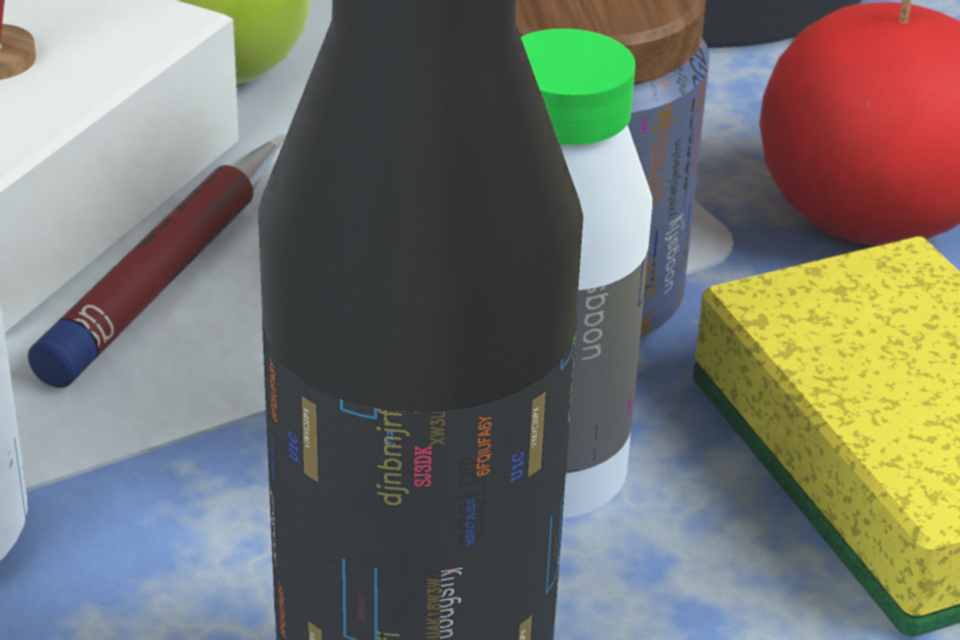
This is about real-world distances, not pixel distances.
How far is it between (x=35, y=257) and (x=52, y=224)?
10mm

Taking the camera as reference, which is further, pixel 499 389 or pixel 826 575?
pixel 826 575

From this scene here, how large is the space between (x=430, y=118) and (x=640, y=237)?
0.466ft

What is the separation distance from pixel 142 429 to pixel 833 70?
0.22 meters

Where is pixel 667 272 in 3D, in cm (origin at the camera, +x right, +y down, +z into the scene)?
(5.1, -1.3, 56.2)

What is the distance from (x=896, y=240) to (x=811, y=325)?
7.9 centimetres

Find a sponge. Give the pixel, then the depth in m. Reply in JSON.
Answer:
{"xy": [854, 410], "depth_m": 0.506}

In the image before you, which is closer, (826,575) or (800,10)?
(826,575)

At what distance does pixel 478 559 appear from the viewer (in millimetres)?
394

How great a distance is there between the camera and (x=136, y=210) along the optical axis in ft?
2.00

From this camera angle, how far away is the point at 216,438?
1.769 ft

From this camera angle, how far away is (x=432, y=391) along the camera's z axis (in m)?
0.37

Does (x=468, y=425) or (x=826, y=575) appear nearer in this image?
(x=468, y=425)

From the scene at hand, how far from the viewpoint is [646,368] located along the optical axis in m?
0.57

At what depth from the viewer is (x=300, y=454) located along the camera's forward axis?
38.7 cm

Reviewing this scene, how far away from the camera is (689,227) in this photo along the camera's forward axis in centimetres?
56.7

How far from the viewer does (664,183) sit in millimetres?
540

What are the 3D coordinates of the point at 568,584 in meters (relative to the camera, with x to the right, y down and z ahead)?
(0.021, 0.064, 0.499)
